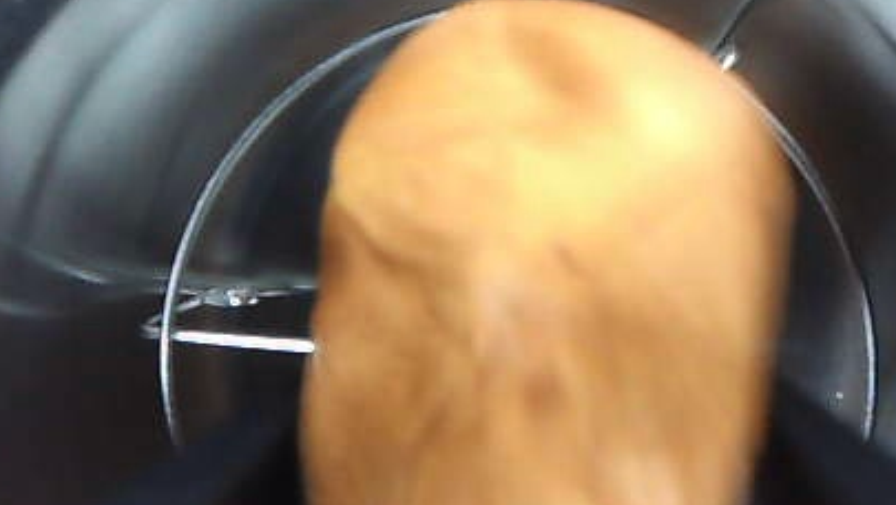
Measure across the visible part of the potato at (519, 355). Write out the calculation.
Actual size ≈ 4.4 cm
Edges: (315, 332), (768, 384)
Apparent size = √((768 − 315)² + (384 − 332)²) = 456 px
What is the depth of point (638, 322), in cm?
8.9
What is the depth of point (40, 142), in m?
0.117
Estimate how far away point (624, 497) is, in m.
0.084
